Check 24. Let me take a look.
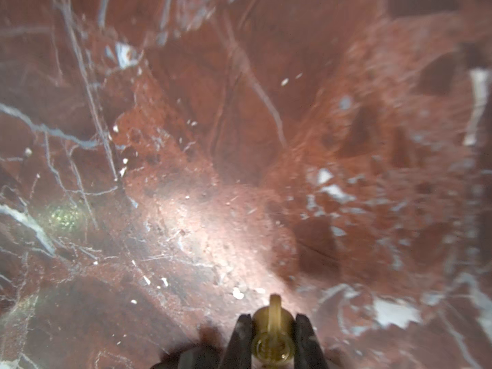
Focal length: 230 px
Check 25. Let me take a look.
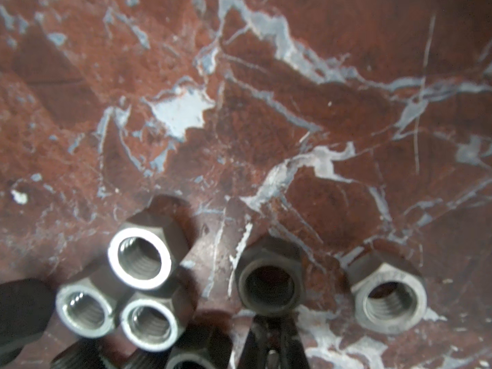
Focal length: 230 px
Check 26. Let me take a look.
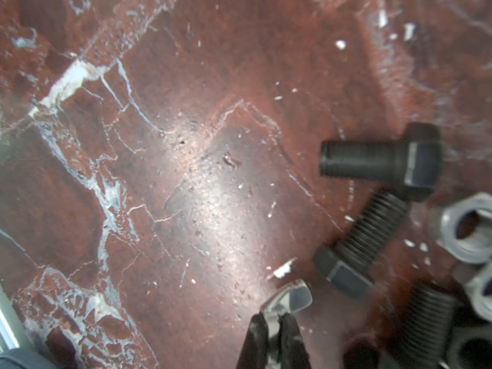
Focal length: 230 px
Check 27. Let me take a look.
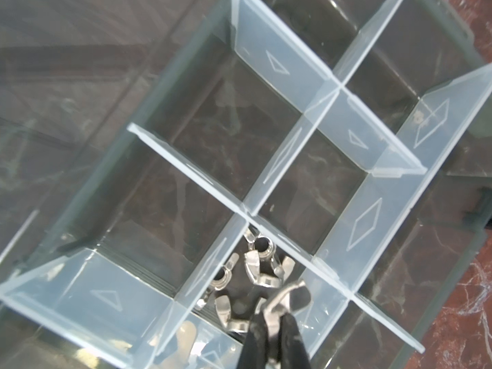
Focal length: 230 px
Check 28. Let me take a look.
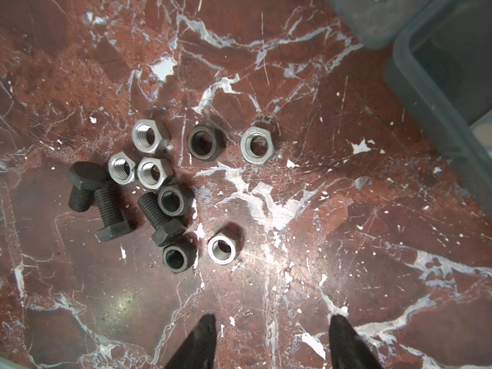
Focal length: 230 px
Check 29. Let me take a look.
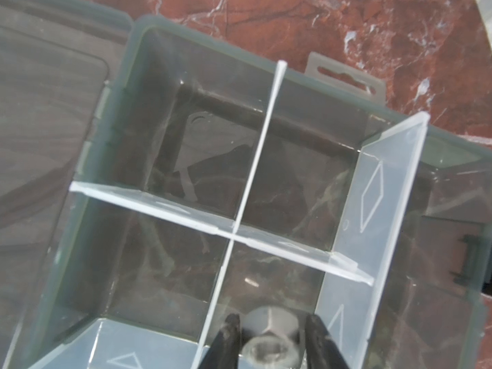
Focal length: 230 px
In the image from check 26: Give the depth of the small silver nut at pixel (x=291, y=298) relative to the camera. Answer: About 103 mm.
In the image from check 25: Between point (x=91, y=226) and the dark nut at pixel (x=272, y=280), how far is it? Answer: That's roughly 79 mm.
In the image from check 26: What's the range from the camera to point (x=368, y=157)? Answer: Approximately 81 mm.
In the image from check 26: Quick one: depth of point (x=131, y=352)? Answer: Somewhere near 145 mm.
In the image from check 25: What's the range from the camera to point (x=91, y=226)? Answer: Roughly 105 mm from the viewpoint.
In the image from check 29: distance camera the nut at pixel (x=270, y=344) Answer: Maybe 86 mm.
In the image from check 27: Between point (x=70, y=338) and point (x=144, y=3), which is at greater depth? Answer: I'd go with point (x=144, y=3).
